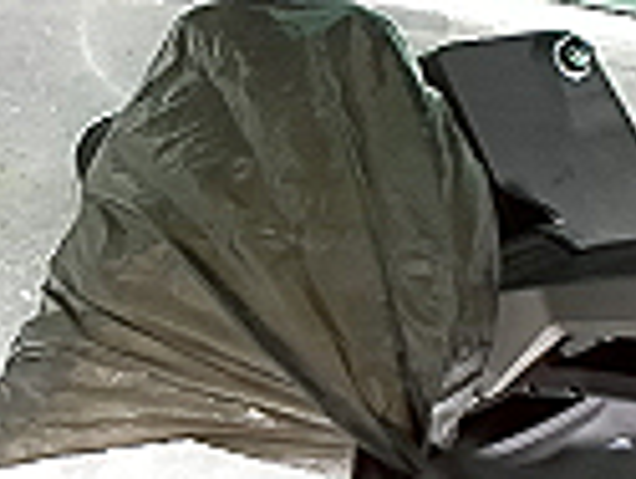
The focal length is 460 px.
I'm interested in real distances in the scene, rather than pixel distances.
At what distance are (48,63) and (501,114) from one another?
663 mm

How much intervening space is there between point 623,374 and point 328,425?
205mm

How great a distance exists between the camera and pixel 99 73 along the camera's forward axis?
71.6 cm

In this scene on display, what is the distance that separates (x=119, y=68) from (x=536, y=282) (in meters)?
0.692

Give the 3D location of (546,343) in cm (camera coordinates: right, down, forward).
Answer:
(14.6, 6.7, 30.0)

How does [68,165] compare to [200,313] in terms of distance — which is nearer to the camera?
[200,313]

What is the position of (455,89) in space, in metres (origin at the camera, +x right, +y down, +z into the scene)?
(0.162, -0.178, 0.551)

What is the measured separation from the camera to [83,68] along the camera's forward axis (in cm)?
71.2

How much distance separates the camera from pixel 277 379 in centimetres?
14.7

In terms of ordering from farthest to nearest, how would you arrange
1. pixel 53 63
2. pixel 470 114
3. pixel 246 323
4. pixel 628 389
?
pixel 53 63, pixel 470 114, pixel 628 389, pixel 246 323

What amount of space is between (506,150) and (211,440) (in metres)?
0.488

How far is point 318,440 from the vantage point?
0.158m

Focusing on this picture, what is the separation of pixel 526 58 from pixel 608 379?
1.481 ft

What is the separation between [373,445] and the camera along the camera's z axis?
0.420 ft

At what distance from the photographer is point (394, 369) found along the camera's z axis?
0.132 metres

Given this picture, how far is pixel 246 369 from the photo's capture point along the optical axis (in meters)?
0.150

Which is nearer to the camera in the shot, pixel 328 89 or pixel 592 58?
pixel 328 89

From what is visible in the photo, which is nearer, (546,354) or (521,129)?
(546,354)

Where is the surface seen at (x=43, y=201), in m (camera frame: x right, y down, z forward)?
(-0.407, -0.057, 0.670)

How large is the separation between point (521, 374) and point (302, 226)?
24.1 cm

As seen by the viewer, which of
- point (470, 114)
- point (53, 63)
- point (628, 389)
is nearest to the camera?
point (628, 389)

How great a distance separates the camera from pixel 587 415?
0.462 meters

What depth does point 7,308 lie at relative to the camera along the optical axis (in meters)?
0.641
